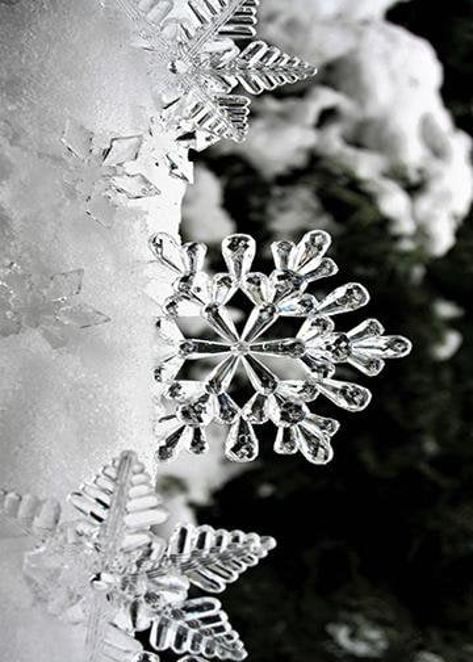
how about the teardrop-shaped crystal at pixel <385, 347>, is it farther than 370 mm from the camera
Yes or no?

yes

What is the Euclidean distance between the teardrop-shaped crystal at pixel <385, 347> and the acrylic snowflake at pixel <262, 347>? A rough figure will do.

36 mm

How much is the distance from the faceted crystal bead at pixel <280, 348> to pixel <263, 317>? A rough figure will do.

10 mm

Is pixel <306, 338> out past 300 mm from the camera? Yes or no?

yes

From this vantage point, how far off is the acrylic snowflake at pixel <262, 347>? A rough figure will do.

515 mm

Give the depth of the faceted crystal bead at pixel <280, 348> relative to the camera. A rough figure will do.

510 mm

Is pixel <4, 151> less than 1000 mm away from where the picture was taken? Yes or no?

yes

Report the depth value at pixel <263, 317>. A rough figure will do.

511 mm

